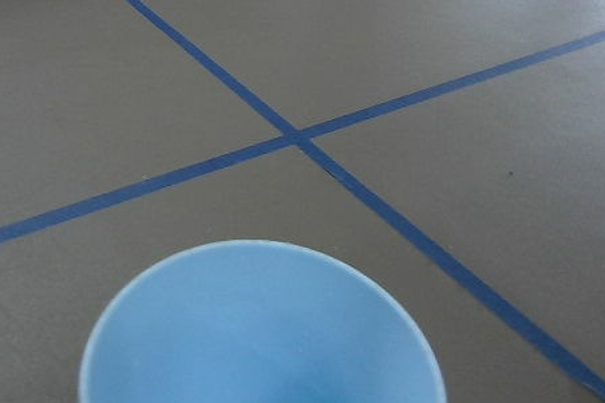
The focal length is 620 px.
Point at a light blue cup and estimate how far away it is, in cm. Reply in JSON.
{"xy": [245, 348], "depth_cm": 17.5}
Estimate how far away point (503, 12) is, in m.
0.54
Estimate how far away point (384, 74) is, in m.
0.43
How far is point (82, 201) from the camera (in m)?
0.31
